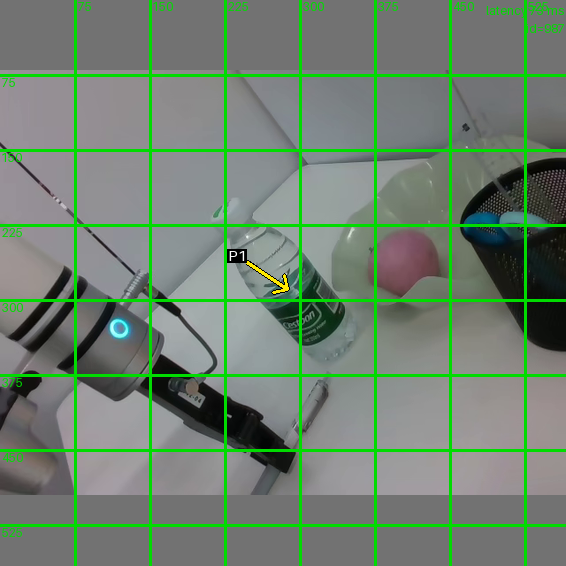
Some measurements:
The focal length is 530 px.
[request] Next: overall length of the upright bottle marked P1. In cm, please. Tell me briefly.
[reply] The overall length of the upright bottle marked P1 works out to 18.0 cm.
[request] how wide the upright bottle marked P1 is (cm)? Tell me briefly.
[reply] For the upright bottle marked P1, the width is 6.0 cm.
